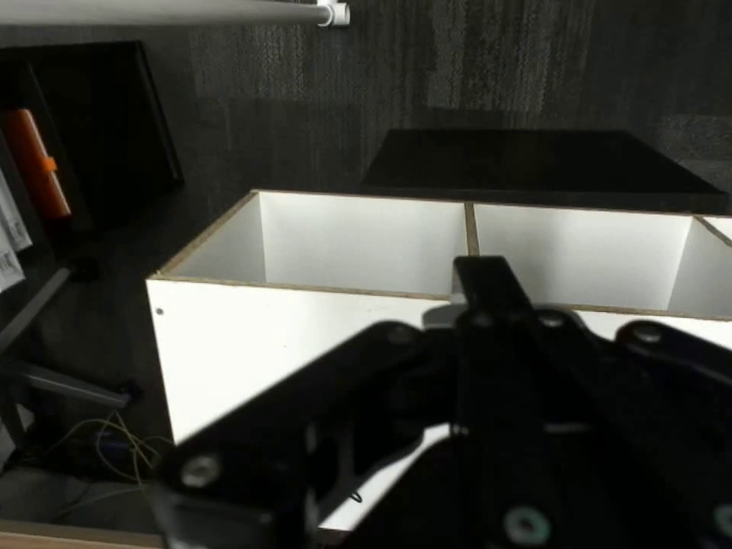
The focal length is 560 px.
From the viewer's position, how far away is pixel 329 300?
0.475m

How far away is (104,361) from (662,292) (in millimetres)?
1426

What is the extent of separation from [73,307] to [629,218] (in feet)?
4.626

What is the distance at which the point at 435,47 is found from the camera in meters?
1.133

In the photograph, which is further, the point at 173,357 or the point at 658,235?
the point at 658,235

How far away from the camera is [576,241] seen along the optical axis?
673mm

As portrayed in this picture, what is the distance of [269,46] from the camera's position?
119.1cm

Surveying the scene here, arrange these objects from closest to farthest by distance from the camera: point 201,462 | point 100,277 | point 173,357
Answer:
point 201,462 → point 173,357 → point 100,277

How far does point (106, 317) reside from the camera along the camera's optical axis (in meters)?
1.520

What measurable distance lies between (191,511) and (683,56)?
125.6cm

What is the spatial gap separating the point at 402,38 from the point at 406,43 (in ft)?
0.039

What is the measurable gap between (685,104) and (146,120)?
111.6 cm

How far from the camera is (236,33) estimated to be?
119.3cm

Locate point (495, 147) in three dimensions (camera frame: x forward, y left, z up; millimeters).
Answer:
(1005, -234, 230)

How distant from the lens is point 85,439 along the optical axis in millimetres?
1698

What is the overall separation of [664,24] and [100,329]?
1509 mm

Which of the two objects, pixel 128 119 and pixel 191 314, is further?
pixel 128 119

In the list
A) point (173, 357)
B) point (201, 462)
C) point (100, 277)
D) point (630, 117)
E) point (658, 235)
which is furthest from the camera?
point (100, 277)

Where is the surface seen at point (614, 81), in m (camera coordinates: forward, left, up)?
(1.097, -0.495, 0.385)

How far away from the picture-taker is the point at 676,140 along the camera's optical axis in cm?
111.5

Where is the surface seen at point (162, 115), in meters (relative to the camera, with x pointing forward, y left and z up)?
(1.288, 0.459, 0.360)

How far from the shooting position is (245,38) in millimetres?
1194
